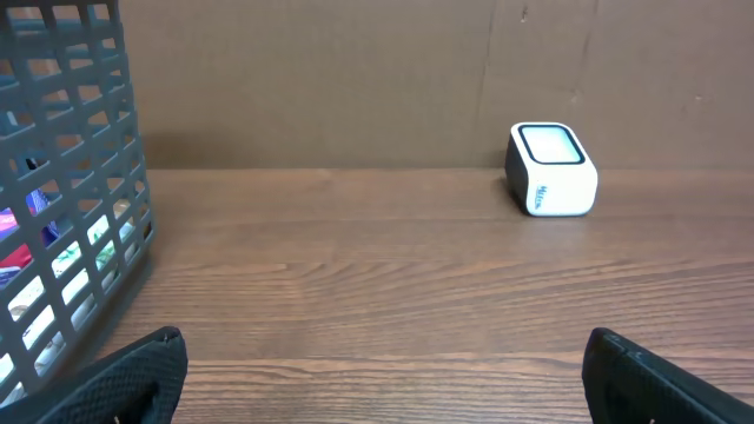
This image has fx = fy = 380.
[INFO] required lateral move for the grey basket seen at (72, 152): left
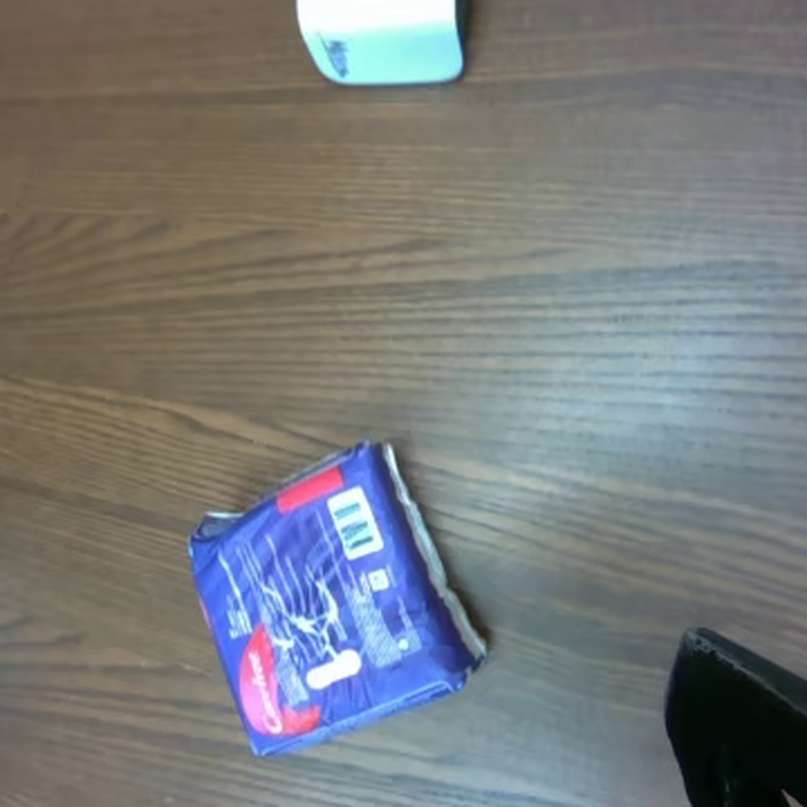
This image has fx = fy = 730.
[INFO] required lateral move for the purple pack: right
